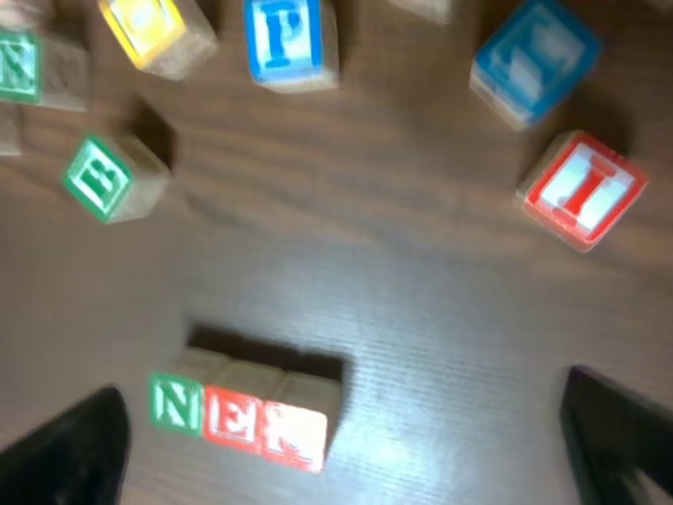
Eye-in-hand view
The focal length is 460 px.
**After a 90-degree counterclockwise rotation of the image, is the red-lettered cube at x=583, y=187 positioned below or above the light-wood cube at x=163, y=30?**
above

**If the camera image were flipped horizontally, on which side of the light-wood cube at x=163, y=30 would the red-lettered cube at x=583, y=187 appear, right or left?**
left

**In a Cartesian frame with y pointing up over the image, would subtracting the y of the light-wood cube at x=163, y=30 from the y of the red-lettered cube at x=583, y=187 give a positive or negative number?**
negative

